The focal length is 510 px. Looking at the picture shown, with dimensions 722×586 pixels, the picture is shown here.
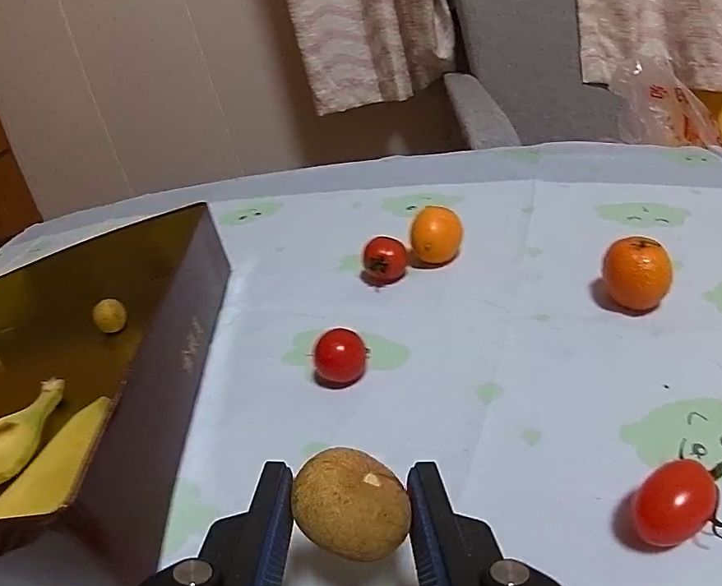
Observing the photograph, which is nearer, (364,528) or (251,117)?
(364,528)

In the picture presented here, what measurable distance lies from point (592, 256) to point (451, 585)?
0.268m

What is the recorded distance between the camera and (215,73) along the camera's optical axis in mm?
1272

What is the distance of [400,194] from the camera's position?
1.453 ft

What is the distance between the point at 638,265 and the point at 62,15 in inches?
64.85

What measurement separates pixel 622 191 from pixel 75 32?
1545 mm

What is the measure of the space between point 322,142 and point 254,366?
1.181 meters

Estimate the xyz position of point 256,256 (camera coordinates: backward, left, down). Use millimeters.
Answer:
(-396, 82, -29)

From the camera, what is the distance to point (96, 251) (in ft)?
1.219

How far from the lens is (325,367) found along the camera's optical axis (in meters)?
0.235

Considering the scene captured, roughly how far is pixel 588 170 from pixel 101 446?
422mm

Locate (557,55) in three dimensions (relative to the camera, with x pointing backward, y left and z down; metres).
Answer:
(-0.890, -0.398, -0.490)

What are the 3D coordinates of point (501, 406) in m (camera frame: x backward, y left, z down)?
(-0.207, -0.060, 0.048)

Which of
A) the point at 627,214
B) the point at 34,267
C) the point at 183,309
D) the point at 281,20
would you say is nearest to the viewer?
the point at 183,309

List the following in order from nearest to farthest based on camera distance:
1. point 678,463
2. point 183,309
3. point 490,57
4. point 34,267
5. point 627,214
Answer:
point 678,463 < point 183,309 < point 627,214 < point 34,267 < point 490,57

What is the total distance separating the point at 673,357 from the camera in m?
0.205

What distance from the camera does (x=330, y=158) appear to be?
1.381 metres

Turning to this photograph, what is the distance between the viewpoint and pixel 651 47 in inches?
32.36

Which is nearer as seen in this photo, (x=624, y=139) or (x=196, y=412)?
(x=196, y=412)

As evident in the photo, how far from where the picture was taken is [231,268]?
14.96 inches

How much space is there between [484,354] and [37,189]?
1.816 m

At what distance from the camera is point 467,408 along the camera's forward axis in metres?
0.210

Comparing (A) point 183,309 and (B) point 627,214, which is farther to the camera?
(B) point 627,214
